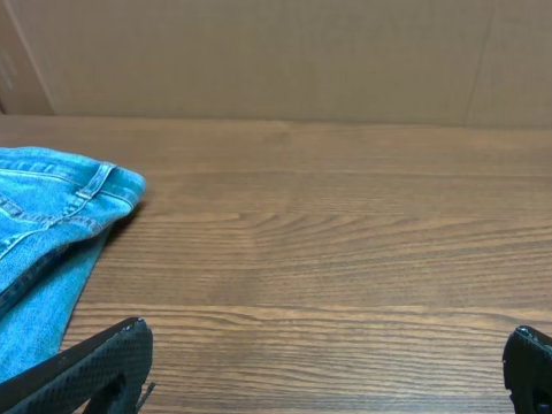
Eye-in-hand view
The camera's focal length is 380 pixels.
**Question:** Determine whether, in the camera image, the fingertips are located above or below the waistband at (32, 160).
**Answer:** In the camera image, the fingertips are below the waistband at (32, 160).

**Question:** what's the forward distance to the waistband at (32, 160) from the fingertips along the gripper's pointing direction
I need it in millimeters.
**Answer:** Still 261 millimeters.

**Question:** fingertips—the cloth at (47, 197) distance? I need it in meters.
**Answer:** 0.34 meters away.

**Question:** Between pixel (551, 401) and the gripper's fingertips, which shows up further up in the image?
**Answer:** In the image, the gripper's fingertips appear further up.

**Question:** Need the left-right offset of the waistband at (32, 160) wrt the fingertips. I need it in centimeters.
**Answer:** Maybe 28 centimeters to the left.

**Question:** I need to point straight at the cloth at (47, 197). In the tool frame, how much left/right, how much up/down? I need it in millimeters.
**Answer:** The gripper should go 249 millimeters to the left and 62 millimeters down.

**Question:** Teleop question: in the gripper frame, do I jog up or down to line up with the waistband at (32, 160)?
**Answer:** The gripper should go down.

